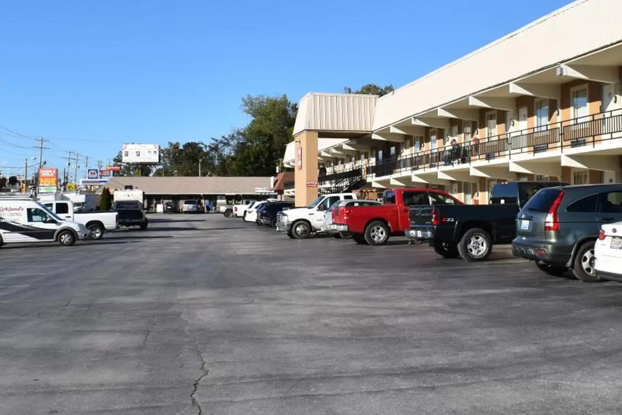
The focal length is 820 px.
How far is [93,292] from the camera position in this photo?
49.3ft

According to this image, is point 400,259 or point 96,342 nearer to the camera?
point 96,342

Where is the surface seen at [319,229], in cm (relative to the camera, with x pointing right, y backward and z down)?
(36, -3462, 92)

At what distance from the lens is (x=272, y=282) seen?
52.8ft

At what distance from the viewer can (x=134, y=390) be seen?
23.9 feet

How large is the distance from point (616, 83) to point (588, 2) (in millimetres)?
2850

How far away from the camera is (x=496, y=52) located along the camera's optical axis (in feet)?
113

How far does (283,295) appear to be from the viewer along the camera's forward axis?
13.8 m

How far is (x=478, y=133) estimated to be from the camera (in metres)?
40.1

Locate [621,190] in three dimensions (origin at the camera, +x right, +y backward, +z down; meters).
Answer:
(5.53, -14.33, -0.30)

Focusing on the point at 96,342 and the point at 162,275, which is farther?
the point at 162,275

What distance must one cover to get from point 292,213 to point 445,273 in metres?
18.6

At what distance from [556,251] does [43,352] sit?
8.71 metres

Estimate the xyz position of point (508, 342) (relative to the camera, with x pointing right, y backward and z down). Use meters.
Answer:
(2.19, -9.00, 1.49)

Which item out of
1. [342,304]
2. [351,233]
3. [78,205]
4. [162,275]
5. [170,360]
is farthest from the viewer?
[78,205]

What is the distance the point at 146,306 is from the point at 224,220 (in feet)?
190

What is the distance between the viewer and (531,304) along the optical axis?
38.7 ft

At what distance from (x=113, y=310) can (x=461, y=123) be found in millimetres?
32508

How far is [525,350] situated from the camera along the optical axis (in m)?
8.49

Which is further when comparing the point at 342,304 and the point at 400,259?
the point at 400,259

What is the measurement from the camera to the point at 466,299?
12.7 m

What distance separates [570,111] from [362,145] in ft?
107

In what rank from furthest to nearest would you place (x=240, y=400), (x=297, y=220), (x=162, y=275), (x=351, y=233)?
(x=297, y=220) → (x=351, y=233) → (x=162, y=275) → (x=240, y=400)
